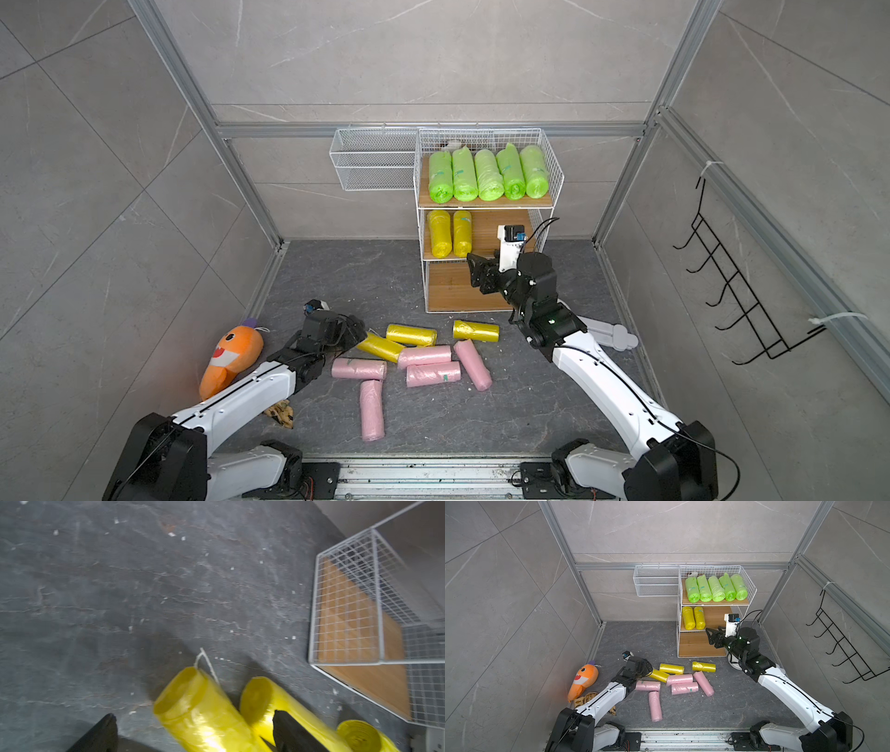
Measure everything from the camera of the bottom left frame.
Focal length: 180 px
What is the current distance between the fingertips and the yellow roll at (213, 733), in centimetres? Approx. 4.8 centimetres.
